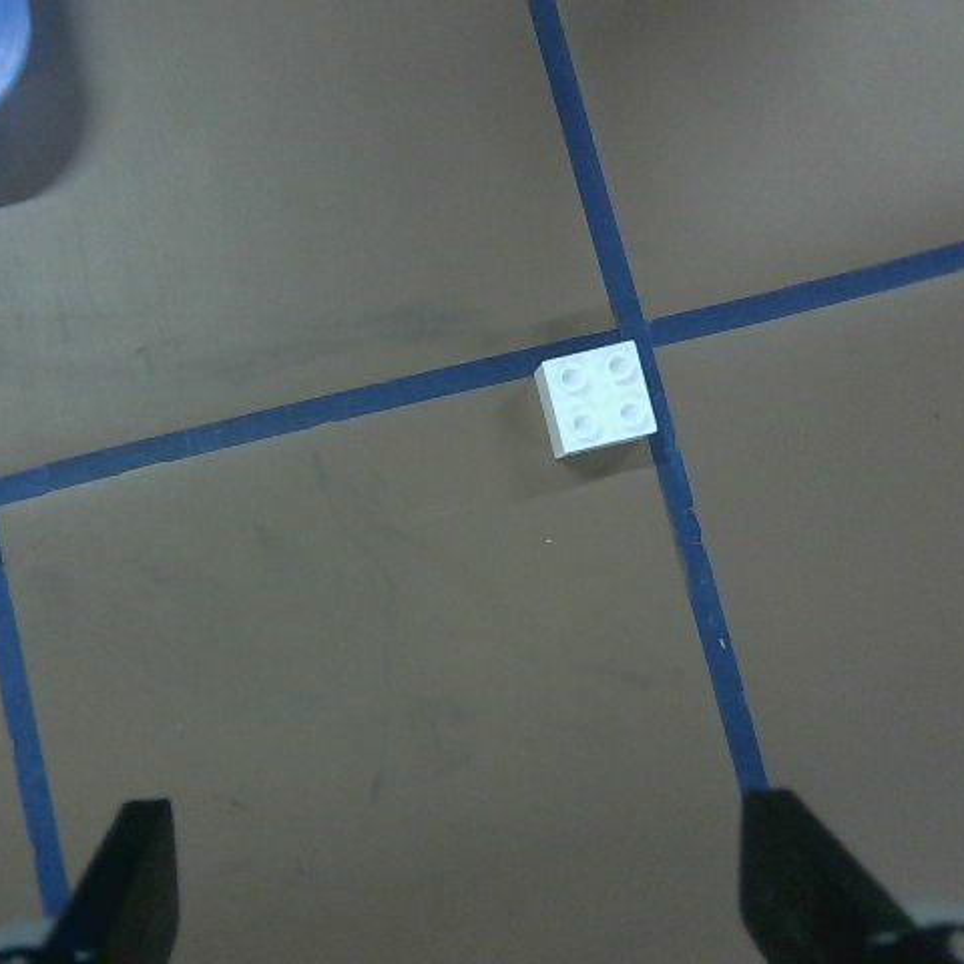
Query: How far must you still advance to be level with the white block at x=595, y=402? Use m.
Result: around 0.154 m
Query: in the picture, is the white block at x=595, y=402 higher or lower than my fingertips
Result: higher
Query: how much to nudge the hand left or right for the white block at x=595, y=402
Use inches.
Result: 2.2 in right
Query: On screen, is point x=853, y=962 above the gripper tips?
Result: no
